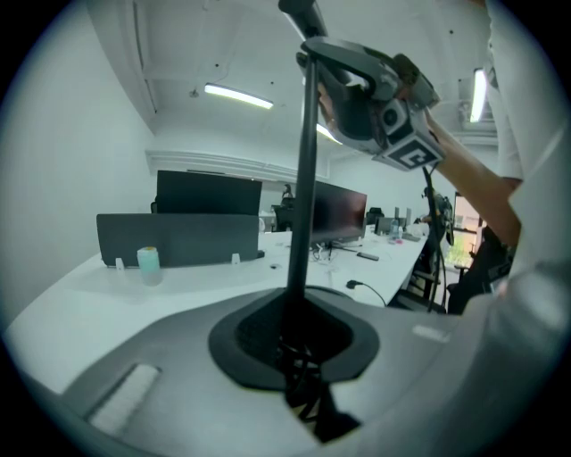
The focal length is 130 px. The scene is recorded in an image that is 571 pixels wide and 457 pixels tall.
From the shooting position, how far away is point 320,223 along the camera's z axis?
0.795m

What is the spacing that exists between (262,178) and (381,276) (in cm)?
362.5

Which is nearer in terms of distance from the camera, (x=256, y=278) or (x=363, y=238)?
(x=256, y=278)

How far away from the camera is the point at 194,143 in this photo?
2.467 m

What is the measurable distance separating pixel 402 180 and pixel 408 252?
2.961 metres

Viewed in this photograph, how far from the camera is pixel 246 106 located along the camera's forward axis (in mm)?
2438

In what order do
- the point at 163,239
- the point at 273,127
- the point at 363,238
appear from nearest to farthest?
1. the point at 163,239
2. the point at 363,238
3. the point at 273,127

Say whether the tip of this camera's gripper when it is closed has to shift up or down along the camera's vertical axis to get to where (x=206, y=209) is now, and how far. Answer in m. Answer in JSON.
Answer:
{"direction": "up", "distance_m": 0.154}

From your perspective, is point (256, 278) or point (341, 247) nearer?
point (256, 278)

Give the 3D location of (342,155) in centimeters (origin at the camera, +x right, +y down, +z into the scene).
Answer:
(185.3, -237.9, 402.4)

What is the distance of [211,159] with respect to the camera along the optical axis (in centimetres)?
267.5

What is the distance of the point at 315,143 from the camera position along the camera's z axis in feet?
0.303

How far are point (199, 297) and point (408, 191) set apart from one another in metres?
4.235

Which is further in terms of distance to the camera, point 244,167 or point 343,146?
point 343,146

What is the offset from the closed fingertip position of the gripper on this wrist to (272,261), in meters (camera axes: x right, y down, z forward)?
(-0.091, 0.147, 0.650)

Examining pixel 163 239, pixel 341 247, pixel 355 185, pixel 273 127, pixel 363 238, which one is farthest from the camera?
pixel 355 185

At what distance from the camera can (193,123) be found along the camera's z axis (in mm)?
2308

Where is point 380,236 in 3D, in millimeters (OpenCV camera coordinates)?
(1278, 131, 1619)

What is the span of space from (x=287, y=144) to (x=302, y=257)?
4.443m

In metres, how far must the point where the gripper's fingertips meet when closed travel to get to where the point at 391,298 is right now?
0.571

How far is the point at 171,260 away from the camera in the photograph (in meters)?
0.515

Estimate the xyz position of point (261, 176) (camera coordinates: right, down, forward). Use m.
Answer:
(-0.695, -1.400, 3.575)

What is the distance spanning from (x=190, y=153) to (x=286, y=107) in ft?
7.894

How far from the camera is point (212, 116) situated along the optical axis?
2.487 m

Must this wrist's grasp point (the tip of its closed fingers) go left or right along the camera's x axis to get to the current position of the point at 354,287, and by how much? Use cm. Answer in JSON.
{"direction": "right", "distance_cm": 25.5}

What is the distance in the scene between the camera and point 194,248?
1.844ft

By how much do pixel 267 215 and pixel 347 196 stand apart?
8.811 feet
